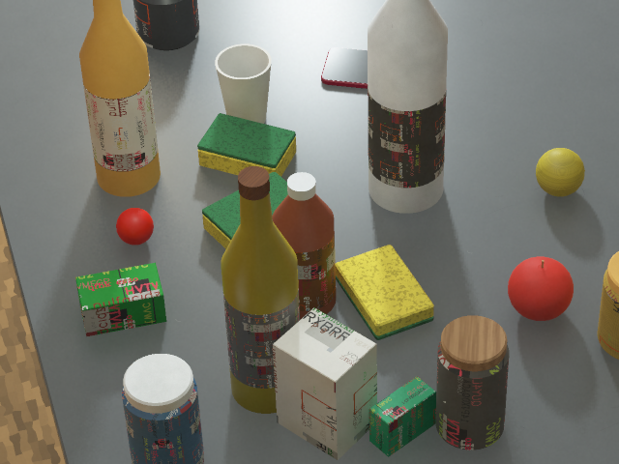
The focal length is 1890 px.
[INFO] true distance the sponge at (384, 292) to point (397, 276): 0.03 m
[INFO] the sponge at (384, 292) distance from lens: 2.07 m
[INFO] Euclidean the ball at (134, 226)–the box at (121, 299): 0.12 m
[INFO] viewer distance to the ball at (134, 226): 2.14 m
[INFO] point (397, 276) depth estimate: 2.09 m
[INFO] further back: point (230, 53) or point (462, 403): Point (230, 53)
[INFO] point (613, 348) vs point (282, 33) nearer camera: Point (613, 348)
